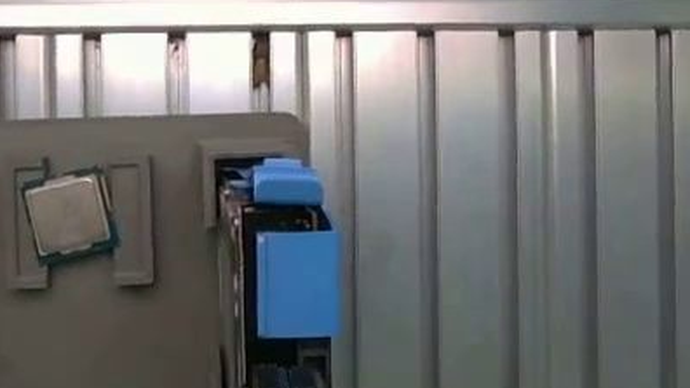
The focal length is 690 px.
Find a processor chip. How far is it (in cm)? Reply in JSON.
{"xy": [67, 207], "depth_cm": 30.5}
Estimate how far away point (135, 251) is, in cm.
31.0
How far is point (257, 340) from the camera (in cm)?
17.0
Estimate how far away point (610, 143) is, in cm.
33.7
